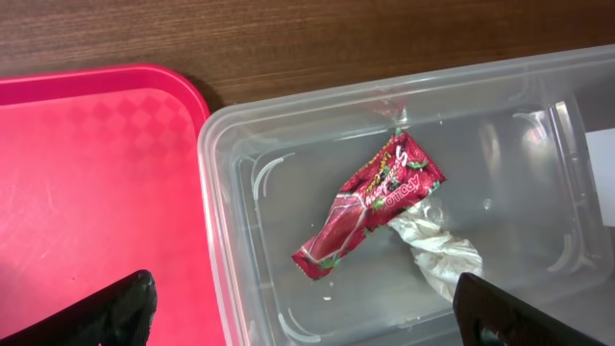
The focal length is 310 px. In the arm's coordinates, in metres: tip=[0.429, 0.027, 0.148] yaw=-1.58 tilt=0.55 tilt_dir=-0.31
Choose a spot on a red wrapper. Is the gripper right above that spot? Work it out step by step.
Red wrapper: pixel (370, 213)
Going straight down, the gripper lands at: (270, 233)
Gap right in the image ≈ 0.075 m
Gap up in the image ≈ 0.017 m
Image right, in the arm's axes = (cos(yaw), sin(yaw)) = (cos(-1.58), sin(-1.58)) = (-0.009, -1.000)
Image up, in the arm's axes = (-sin(yaw), cos(yaw)) = (1.000, -0.009)
Move = gap right × image right + gap up × image up = 0.075 × (-0.009, -1.000) + 0.017 × (1.000, -0.009) = (0.016, -0.075) m
New position = tip + move = (0.429, 0.027) + (0.016, -0.075) = (0.445, -0.048) m
Distance to move = √(0.016² + (-0.075)²) = 0.077 m
Lined up (within 0.02 m)? 0.077 ≥ 0.02, so no
